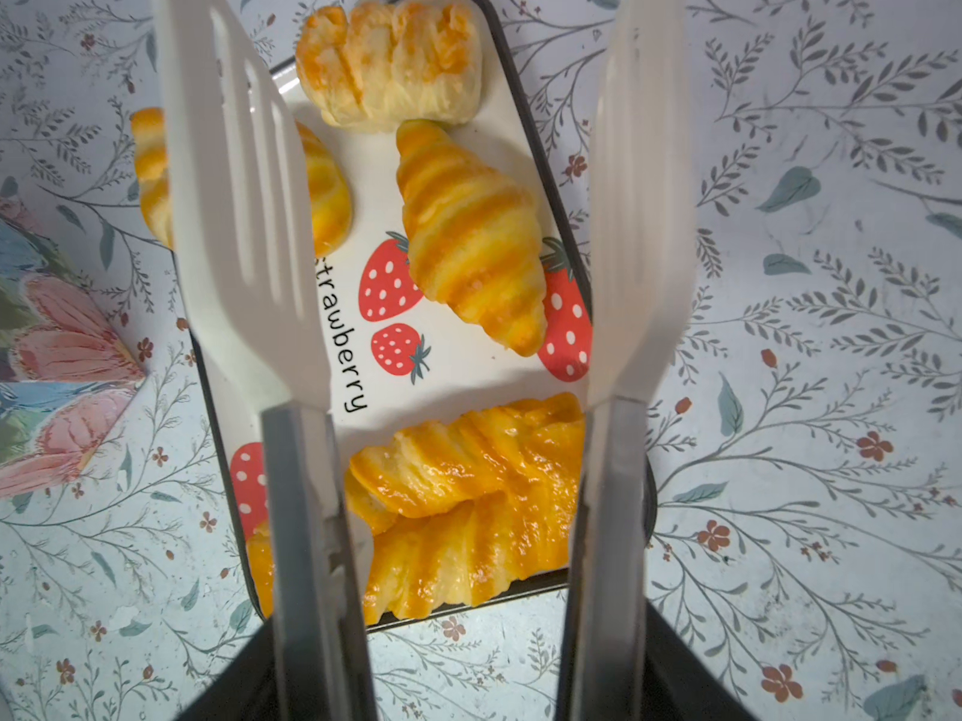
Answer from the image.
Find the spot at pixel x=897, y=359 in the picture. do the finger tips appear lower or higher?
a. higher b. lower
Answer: b
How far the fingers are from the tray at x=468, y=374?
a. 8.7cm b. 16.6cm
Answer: b
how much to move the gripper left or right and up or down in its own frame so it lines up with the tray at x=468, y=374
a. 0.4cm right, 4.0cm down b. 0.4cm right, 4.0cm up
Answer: a
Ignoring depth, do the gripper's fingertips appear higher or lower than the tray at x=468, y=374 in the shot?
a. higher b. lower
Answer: b
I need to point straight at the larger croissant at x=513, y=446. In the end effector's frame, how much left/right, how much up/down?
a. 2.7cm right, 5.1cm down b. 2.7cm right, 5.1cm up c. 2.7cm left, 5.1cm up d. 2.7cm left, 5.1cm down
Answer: a
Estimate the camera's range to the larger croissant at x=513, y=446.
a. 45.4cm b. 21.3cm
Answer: b
